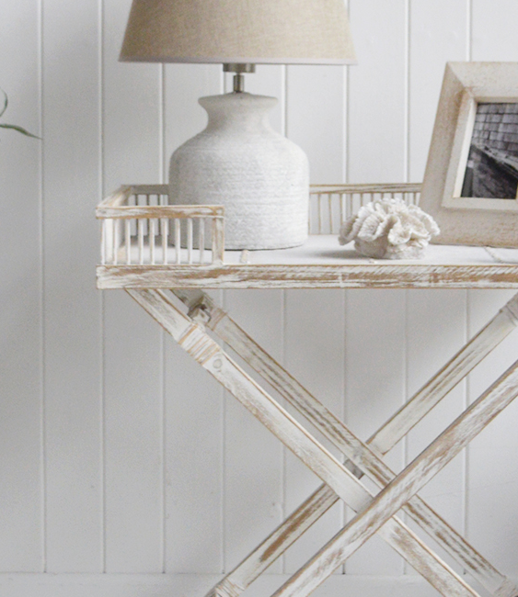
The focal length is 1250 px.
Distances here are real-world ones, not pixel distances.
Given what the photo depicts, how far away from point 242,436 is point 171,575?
0.28m

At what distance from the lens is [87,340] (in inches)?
89.0

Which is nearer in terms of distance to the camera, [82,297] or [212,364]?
[212,364]

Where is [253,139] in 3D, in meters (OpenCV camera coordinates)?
(-0.01, -0.24, 1.85)

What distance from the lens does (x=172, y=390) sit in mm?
2268

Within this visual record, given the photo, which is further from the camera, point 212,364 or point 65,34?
point 65,34

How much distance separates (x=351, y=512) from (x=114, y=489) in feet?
1.38

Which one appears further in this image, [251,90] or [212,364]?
[251,90]

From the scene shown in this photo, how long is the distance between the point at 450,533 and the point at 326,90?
0.78 metres

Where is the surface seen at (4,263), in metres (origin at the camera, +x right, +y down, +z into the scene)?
(-0.45, -0.07, 2.25)

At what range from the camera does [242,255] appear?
5.93 feet

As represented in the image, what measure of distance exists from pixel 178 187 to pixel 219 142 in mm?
90

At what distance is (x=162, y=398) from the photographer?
7.46 ft

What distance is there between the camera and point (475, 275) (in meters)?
1.69

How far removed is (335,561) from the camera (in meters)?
1.85

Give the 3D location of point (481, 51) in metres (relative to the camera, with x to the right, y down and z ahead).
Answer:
(0.39, -0.43, 2.15)

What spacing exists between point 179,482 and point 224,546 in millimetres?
139

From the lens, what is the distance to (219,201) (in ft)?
6.00

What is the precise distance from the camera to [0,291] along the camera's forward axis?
2.26 metres

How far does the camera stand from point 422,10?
2.14 metres

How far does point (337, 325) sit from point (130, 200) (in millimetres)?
444
